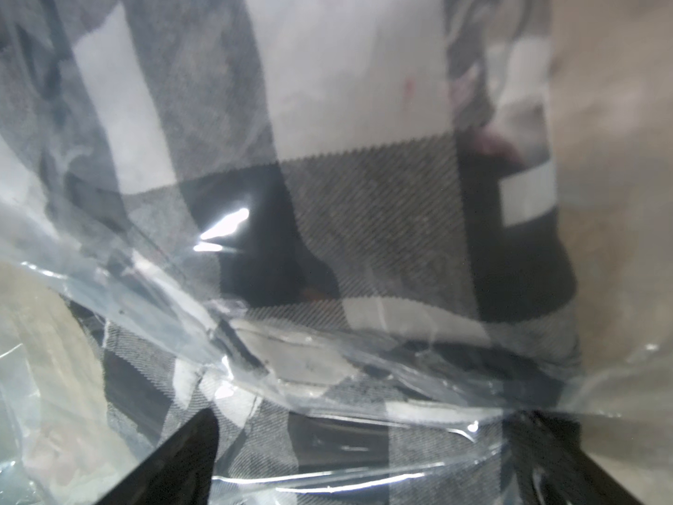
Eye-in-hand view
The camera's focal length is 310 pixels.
What's the as-the-crow-flies distance from the spot at pixel (287, 494) to the spot at pixel (408, 430), in millimeters?
=> approximately 59 mm
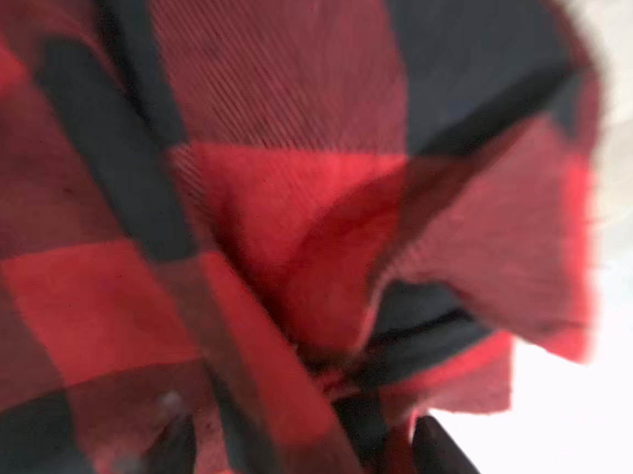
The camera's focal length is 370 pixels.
What's the as-the-crow-flies distance from the spot at pixel (610, 17) to the spot at pixel (616, 412), in millimeters?
=> approximately 163 mm
